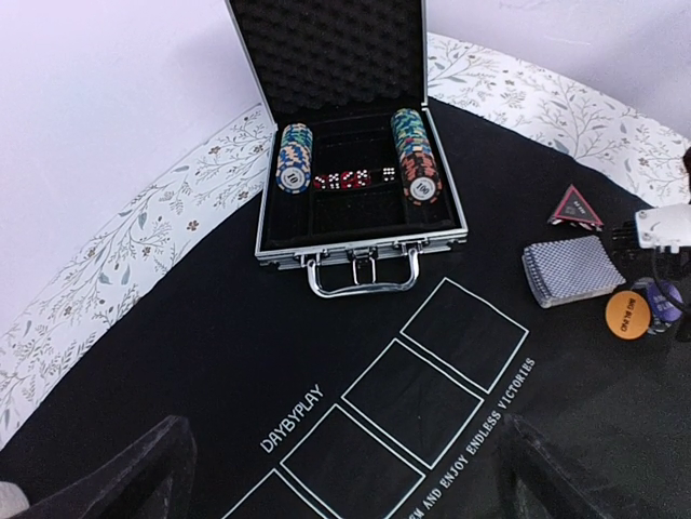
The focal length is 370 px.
fingertips to the orange disc at (x=627, y=314): 32.6 cm
lateral gap to the red-edged triangle marker at (x=574, y=210): right 25.4 cm
fingertips to the red-edged triangle marker at (x=574, y=210) along approach axis: 27.4 cm
